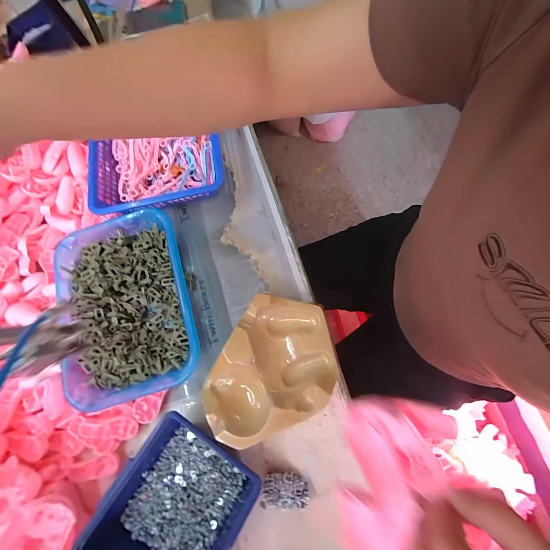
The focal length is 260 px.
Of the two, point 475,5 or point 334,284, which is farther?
point 334,284

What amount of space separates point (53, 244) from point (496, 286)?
1.973ft

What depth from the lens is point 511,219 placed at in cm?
21.3

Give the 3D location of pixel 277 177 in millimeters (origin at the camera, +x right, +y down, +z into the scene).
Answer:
(13, -471, 1243)

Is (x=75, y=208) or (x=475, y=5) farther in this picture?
(x=75, y=208)

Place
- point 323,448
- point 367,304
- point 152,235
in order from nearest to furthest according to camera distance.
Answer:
point 323,448 < point 152,235 < point 367,304

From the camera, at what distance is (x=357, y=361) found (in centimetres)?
49.0

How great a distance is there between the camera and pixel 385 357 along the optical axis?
1.585 feet

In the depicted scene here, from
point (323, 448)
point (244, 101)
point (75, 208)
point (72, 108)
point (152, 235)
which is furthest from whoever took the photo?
point (75, 208)

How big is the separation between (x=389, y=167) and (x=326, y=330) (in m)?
1.05

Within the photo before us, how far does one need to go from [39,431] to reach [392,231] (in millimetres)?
671

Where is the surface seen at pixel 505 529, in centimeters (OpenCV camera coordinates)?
(13.9, 15.4, 15.5)

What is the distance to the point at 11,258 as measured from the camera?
409mm

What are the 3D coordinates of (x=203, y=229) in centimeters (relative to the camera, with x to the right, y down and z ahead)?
(-12.0, -7.6, 42.8)

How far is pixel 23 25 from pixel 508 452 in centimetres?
157.4

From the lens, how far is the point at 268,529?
333 millimetres

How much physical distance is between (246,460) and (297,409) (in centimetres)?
11.1

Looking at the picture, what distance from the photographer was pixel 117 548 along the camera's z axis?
11.26 inches

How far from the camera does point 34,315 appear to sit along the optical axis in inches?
15.45

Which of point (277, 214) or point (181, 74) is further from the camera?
point (277, 214)

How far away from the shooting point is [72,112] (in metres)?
0.18

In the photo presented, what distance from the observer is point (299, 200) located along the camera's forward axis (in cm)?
120.6

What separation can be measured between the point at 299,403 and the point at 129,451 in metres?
0.26
